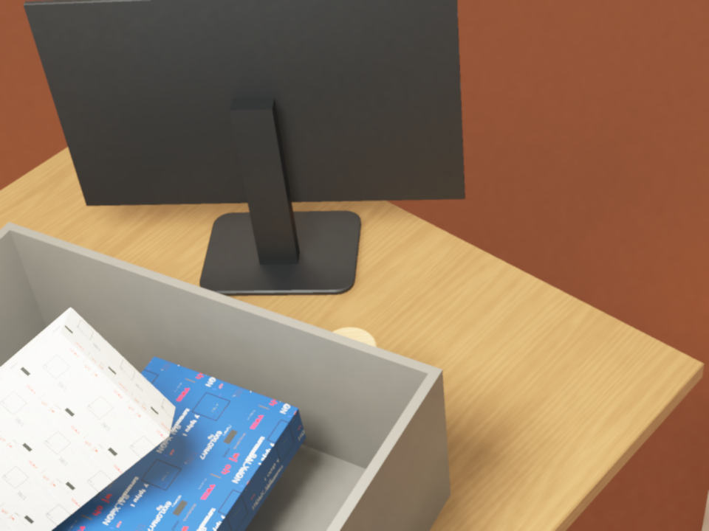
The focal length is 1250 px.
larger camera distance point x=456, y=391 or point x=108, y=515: point x=456, y=391
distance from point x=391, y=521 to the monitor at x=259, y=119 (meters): 0.56
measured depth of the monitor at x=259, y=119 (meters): 1.60
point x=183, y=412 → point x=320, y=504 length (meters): 0.20
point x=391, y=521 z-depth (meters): 1.31
